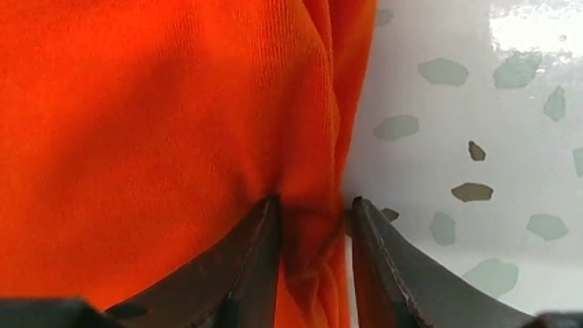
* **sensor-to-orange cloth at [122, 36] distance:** 116 millimeters.
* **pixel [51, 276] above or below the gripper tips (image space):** Below.
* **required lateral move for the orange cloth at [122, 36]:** Left.
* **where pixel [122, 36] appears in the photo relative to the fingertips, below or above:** Above.
